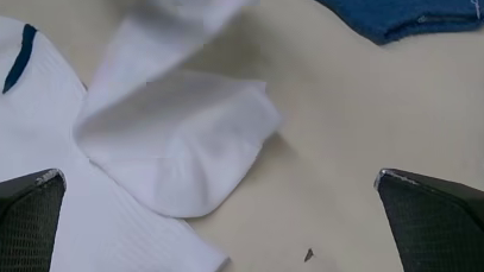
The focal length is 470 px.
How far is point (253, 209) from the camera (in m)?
0.227
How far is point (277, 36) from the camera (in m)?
0.287
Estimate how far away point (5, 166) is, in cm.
24.6
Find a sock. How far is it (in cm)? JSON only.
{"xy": [177, 136], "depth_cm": 25.1}
